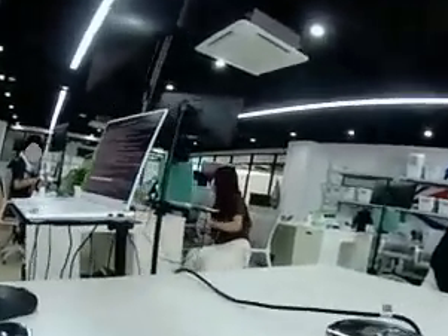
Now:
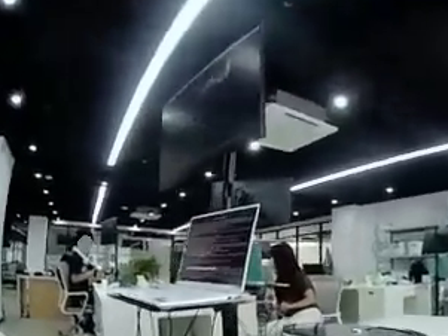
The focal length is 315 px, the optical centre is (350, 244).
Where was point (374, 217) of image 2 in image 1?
[329, 157]
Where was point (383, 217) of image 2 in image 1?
[338, 159]
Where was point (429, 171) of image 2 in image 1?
[395, 122]
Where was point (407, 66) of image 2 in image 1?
[396, 10]
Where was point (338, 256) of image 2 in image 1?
[287, 190]
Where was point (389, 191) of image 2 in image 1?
[349, 133]
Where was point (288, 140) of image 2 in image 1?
[254, 62]
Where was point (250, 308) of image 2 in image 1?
[176, 231]
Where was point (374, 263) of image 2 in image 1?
[319, 204]
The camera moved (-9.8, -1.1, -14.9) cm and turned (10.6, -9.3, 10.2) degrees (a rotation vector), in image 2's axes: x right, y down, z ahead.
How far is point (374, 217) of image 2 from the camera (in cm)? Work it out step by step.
Match in image 1: (329, 157)
Lens distortion: small
Corrected for the turn = (329, 157) rotated by (-10.6, 9.3, -10.2) degrees = (370, 218)
Parallax in x = 370 - 374 = -4 px, too small to triangulate
Estimated depth ≈ 616.1 cm
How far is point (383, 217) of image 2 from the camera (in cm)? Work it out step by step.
Match in image 1: (338, 159)
Lens distortion: small
Corrected for the turn = (338, 159) rotated by (-10.6, 9.3, -10.2) degrees = (379, 218)
Parallax in x = 379 - 383 = -4 px, too small to triangulate
Estimated depth ≈ 606.9 cm
